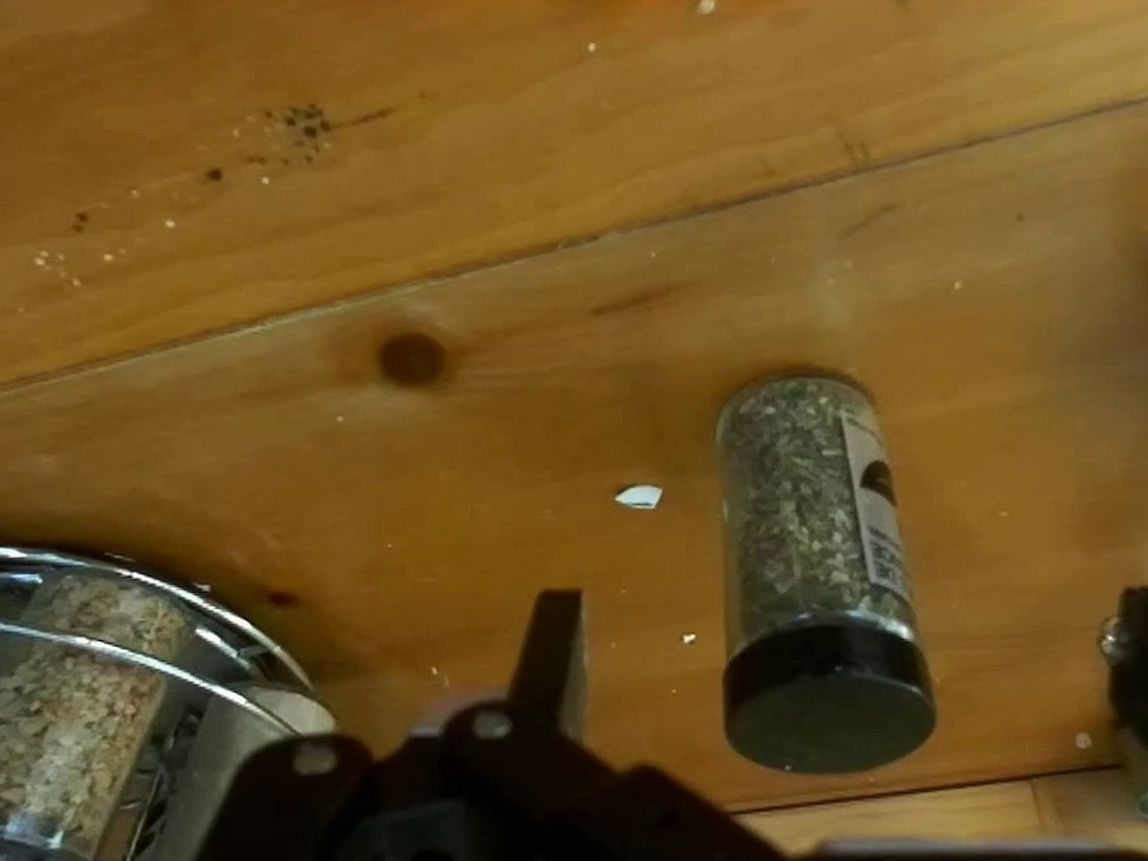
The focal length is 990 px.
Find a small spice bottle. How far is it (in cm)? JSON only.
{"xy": [829, 689], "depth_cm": 19.7}
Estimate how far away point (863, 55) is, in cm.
18.8
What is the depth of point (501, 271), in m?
0.226
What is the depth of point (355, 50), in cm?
18.6
